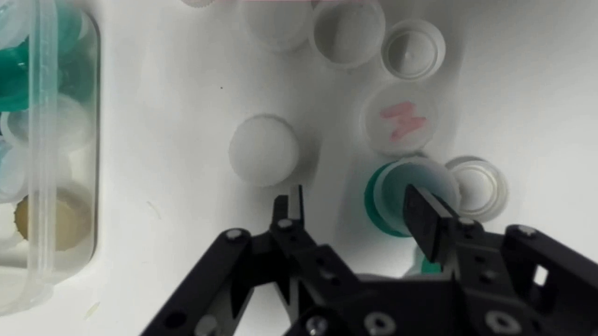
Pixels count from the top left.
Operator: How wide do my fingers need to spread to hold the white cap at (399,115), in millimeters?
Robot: I'd estimate 40 mm.
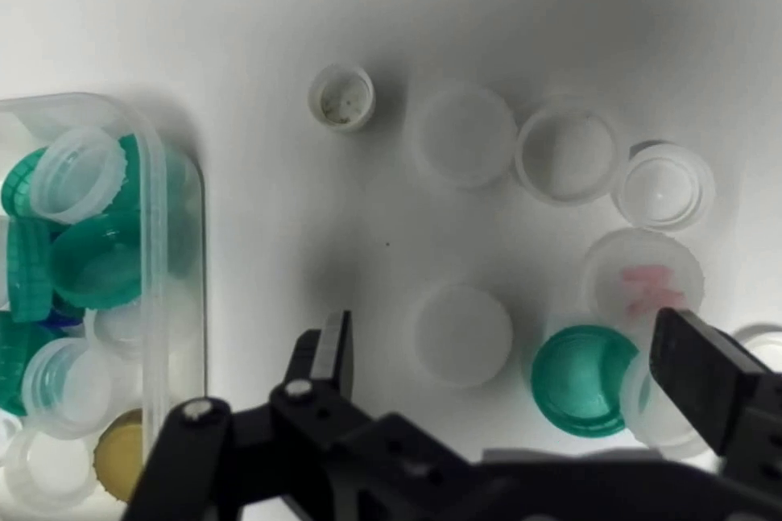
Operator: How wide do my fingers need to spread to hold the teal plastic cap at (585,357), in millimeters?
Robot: I'd estimate 31 mm.
